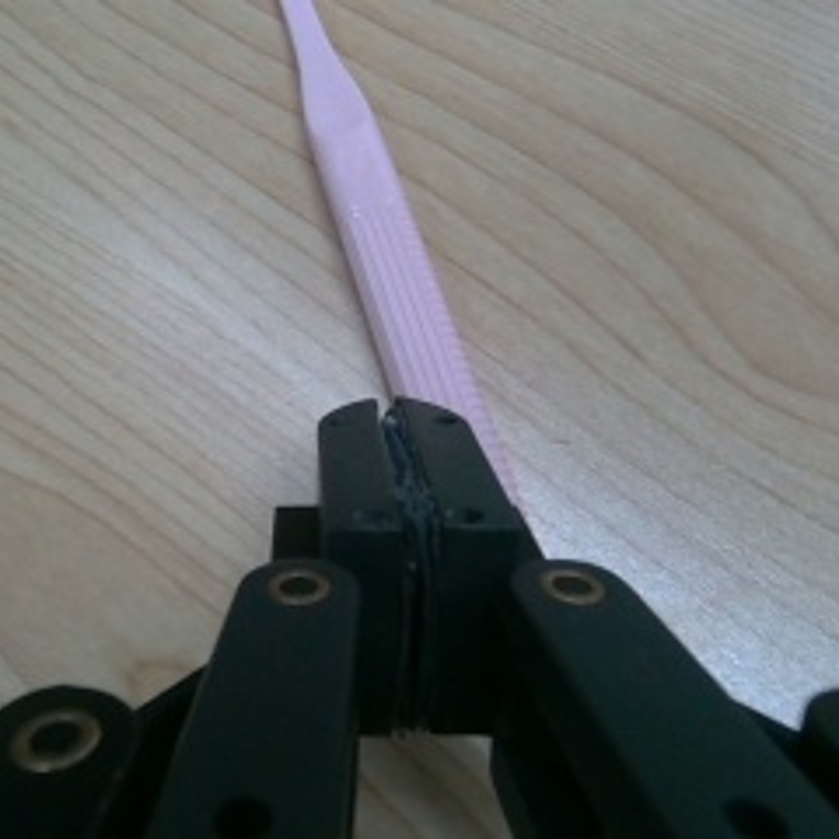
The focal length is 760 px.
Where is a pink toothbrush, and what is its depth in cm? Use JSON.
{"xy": [428, 372], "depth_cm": 10.6}
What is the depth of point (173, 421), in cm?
12.5
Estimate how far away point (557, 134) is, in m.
0.138
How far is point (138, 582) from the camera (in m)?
0.115
